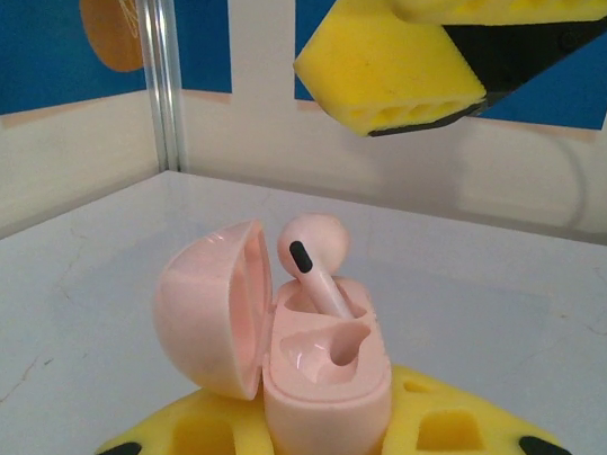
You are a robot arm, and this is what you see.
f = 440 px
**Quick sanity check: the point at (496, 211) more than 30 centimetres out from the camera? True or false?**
true

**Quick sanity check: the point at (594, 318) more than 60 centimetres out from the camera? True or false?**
false

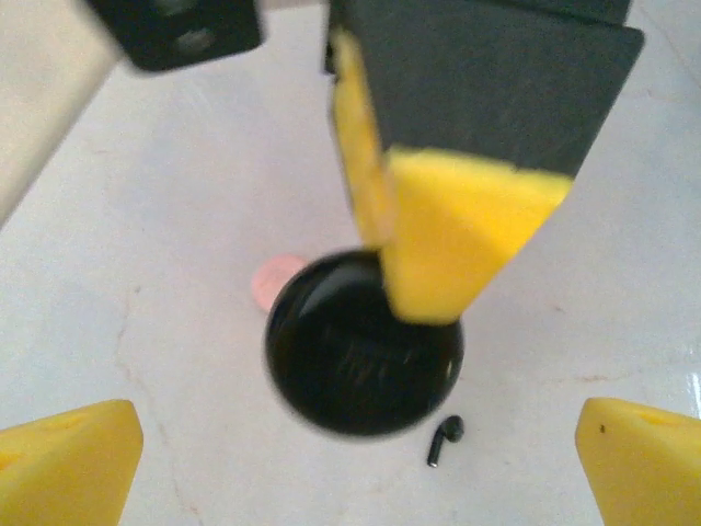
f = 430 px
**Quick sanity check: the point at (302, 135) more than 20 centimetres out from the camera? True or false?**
true

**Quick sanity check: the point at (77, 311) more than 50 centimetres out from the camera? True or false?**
false

